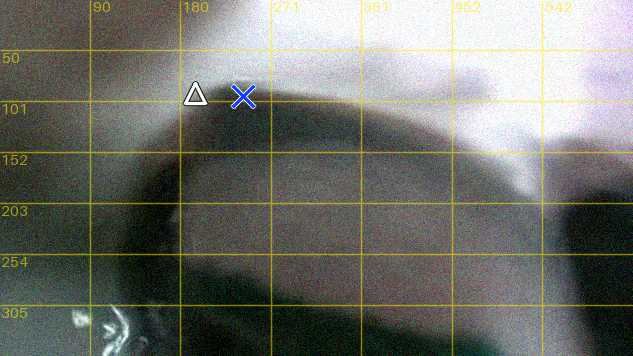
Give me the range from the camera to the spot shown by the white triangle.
6.2 centimeters
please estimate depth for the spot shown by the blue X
6.4 centimeters
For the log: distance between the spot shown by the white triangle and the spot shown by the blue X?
0.6 centimeters
